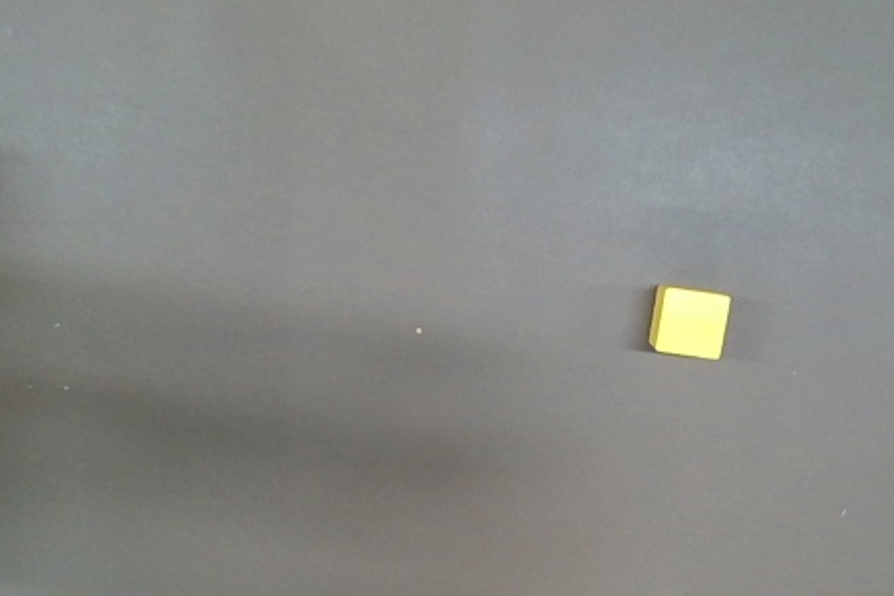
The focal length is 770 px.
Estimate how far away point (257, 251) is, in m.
0.640
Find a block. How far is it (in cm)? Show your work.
Pixel: (694, 320)
Endpoints: (650, 317), (725, 327)
Size in pixels = sqrt((725 - 650)^2 + (327 - 317)^2) = 76 px
True size: about 5.7 cm
Depth = focal length * true size / size in pixels = 770 * 5.7 / 76 = 57.8 cm
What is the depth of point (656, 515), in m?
0.662
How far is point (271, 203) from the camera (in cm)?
63.3
